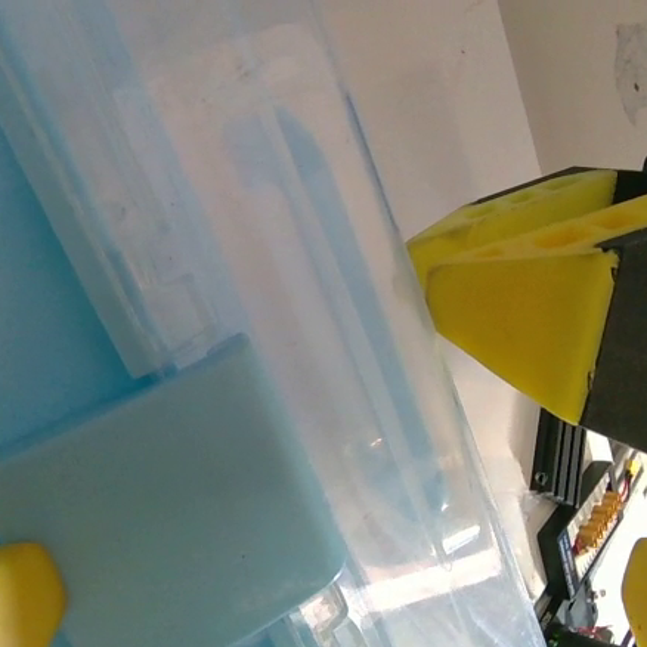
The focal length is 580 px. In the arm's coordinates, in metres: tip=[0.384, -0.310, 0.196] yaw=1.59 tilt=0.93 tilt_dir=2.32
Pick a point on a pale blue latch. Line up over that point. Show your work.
Pale blue latch: at (176, 517)
Where the gripper would land: (265, 553)
Offset right in the image ≈ -0.016 m
Offset up in the image ≈ 0.008 m
Image right, in the arm's axes = (cos(yaw), sin(yaw)) = (cos(1.59), sin(1.59)) = (-0.019, 1.000)
Image up, in the arm's axes = (-sin(yaw), cos(yaw)) = (-1.000, -0.019)
Move = offset right · image right + offset up · image up = -0.016 · (-0.019, 1.000) + 0.008 · (-1.000, -0.019) = (-0.008, -0.016) m
Target = tip + move = (0.384, -0.310) + (-0.008, -0.016) = (0.376, -0.326) m
Length of the move = √((-0.008)² + (-0.016)²) = 0.018 m
Lined up before moving (within 0.02 m)? 0.018 < 0.02, so yes
